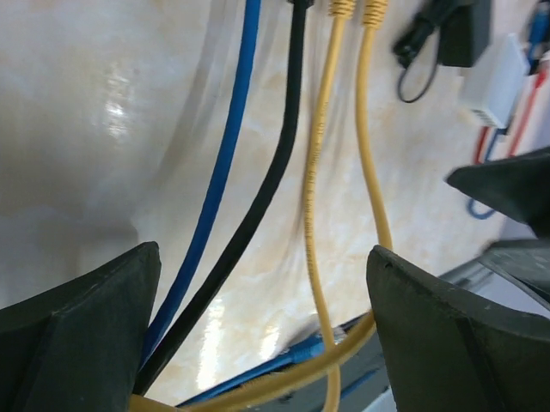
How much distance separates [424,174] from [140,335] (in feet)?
0.98

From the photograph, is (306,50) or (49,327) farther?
(306,50)

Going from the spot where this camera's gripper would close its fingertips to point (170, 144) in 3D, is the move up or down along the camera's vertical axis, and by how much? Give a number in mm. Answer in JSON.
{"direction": "up", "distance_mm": 44}

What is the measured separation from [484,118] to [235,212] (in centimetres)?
32.6

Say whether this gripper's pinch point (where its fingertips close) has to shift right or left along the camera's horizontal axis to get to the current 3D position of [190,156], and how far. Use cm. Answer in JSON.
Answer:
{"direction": "left", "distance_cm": 3.0}

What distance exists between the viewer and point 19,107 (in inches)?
4.20

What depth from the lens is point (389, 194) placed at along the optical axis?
31.0 centimetres

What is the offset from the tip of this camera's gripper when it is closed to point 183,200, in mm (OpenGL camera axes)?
(-34, 22, -12)

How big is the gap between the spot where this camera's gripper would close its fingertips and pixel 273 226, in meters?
0.06

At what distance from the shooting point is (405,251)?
1.243 ft

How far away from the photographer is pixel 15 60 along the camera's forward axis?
0.336 feet

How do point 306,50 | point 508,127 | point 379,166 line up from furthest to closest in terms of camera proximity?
1. point 508,127
2. point 379,166
3. point 306,50

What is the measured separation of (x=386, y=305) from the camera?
0.409ft

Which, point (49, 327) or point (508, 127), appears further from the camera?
point (508, 127)

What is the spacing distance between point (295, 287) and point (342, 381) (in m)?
0.17

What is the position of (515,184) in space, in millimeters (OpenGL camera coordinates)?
(158, 14, -249)

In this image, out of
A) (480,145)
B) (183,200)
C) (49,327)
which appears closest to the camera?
(49,327)

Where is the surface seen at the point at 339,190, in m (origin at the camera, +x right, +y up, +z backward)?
(0.042, 0.010, -0.251)

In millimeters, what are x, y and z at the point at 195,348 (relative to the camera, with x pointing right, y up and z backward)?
(-43, -77, -197)

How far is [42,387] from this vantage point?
7.0 centimetres

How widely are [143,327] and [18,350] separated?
2.67 inches

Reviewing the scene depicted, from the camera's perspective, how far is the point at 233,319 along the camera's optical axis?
0.21m

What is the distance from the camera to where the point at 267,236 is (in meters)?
0.21

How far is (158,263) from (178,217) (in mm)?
23

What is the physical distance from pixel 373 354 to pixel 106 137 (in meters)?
0.35

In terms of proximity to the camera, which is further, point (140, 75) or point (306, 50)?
point (306, 50)

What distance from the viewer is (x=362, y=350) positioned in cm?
36.7
